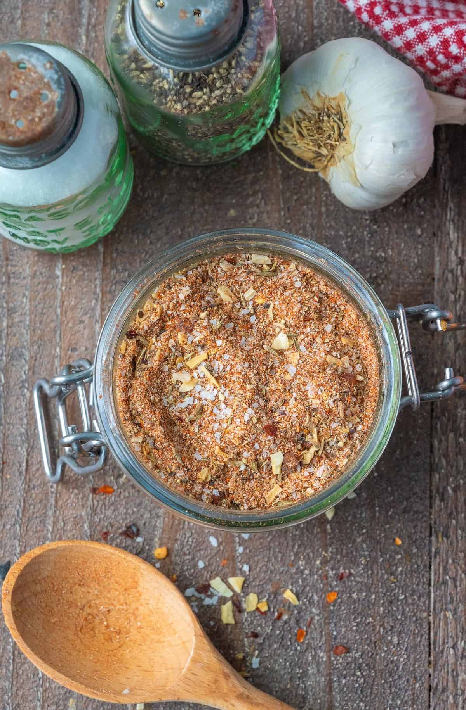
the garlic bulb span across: 1.9 inches.
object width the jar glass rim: 3.4 inches.
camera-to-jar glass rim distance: 11.0 inches.
